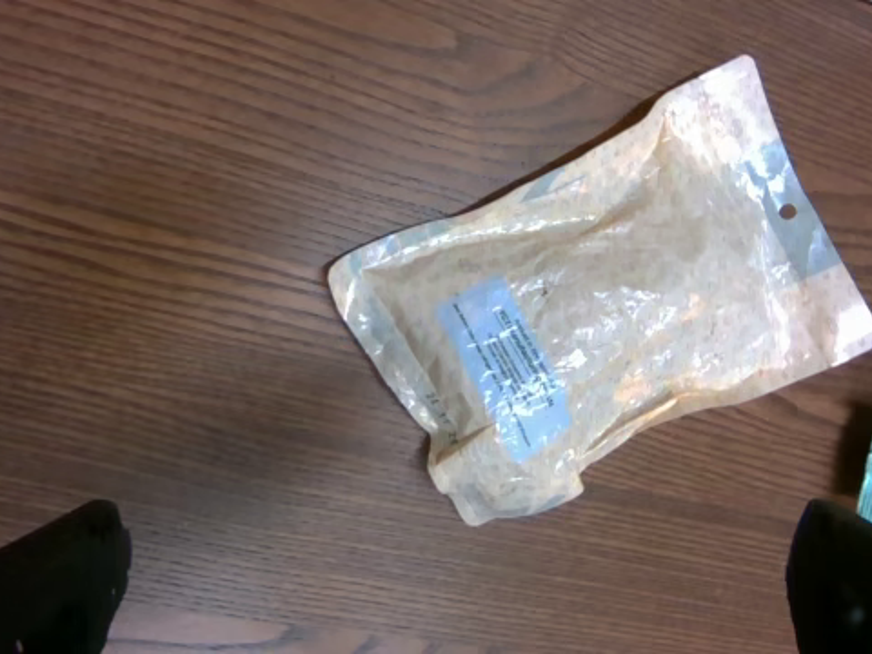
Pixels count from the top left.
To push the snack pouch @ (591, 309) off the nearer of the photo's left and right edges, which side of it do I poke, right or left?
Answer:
left
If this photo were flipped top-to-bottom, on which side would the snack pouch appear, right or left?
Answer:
right
